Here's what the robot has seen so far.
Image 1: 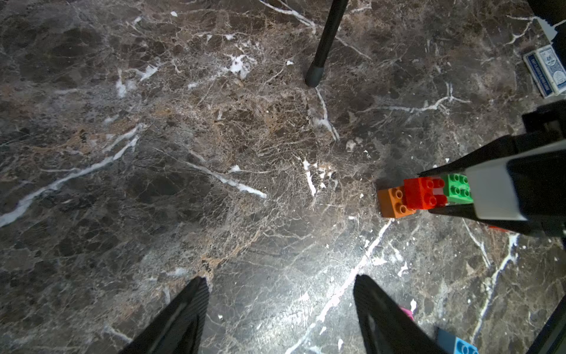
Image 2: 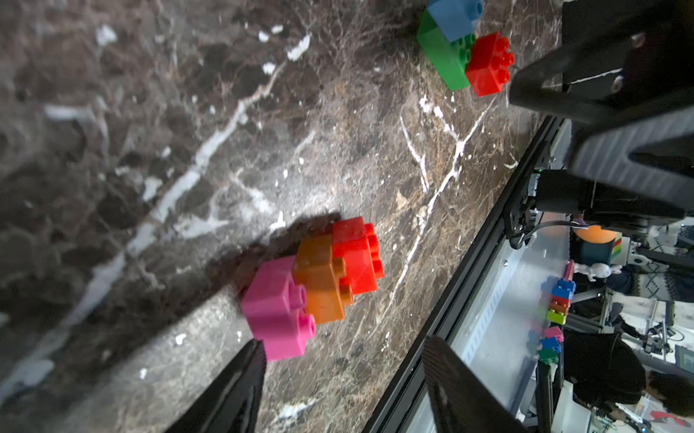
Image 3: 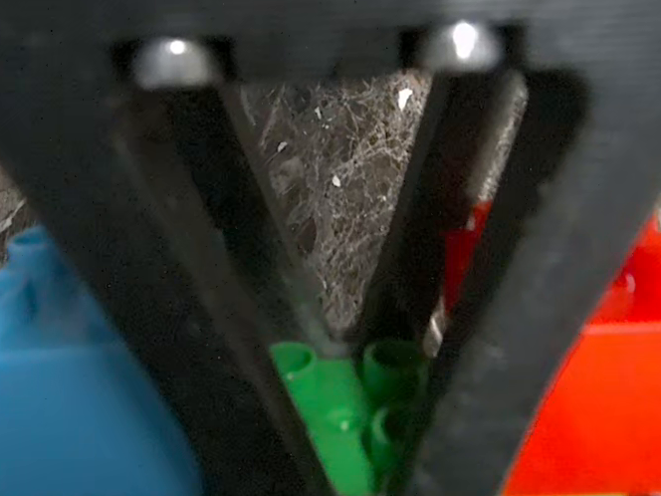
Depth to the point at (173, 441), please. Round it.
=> 8 centimetres
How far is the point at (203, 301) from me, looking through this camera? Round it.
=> 6 centimetres
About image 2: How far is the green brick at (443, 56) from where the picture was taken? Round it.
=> 20 centimetres
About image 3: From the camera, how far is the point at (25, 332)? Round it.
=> 8 centimetres
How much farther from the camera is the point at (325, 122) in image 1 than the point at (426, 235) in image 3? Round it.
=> 14 centimetres
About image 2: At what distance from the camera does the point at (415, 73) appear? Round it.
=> 20 centimetres
